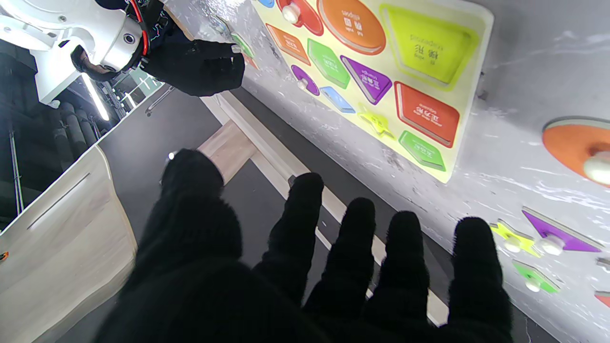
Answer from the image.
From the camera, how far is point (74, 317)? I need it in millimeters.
Somewhere near 720 millimeters.
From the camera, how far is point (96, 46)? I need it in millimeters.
Somewhere near 316 millimeters.
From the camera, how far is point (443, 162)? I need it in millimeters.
Somewhere near 211 millimeters.
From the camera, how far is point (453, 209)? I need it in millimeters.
Somewhere near 269 millimeters.
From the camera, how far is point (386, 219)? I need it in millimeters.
Somewhere near 558 millimeters.
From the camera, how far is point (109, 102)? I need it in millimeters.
Somewhere near 2927 millimeters.
